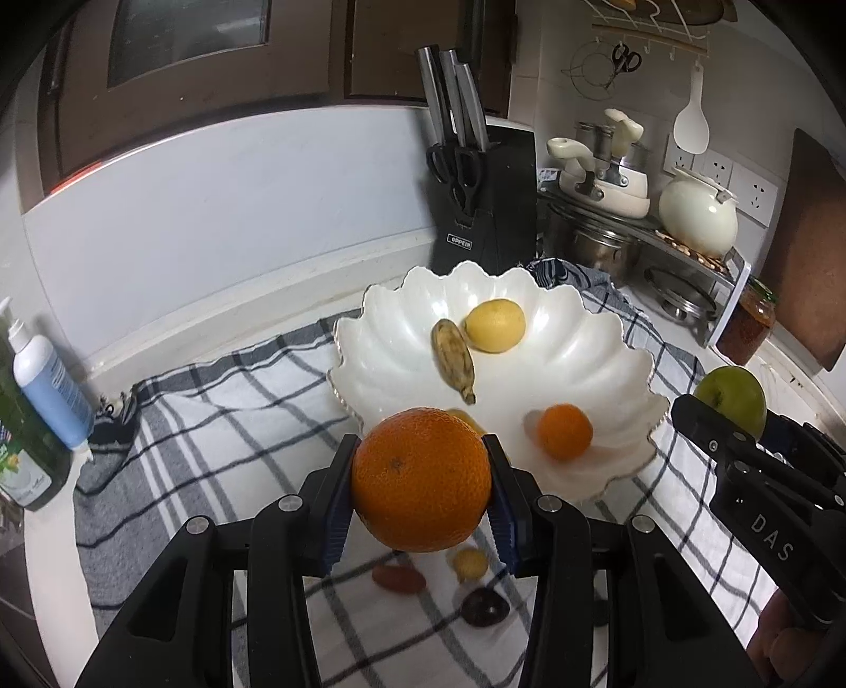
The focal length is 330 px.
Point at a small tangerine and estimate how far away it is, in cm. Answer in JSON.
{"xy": [564, 432], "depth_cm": 22.0}
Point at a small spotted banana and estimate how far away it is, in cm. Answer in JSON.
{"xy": [453, 359], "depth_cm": 29.5}
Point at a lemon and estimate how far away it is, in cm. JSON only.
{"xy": [496, 324], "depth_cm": 31.1}
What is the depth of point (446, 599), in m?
0.167
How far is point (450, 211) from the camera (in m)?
0.411
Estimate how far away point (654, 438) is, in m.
0.263
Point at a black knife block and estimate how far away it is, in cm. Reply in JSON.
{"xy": [484, 207], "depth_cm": 36.9}
